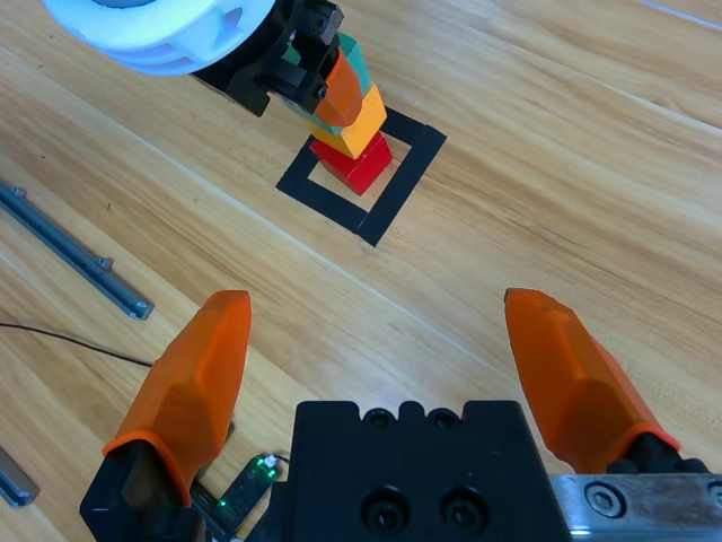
[request] How far apart are the point at x=353, y=59 and the point at x=88, y=145 in real space, point to point, in metres?
[reply] about 0.324 metres
[request] Quick one: depth of the point at x=424, y=88, in metres?
[reply] about 0.351 metres
[request] Which of the point at x=670, y=484 and the point at x=607, y=304 is at the greater distance from the camera?
[reply] the point at x=607, y=304
[request] How far off is the point at x=564, y=208 from whoever took this picture, in metres?
[reply] about 0.312 metres
[request] Check: the point at x=353, y=59 nearer than 0.5 metres to camera?
[reply] yes
[request] Work out how far the point at x=564, y=208 is from the point at x=424, y=88. (in metres)
[reply] about 0.144 metres
[request] From the camera, how far is the point at x=88, y=145, in metres?
[reply] about 0.426 metres
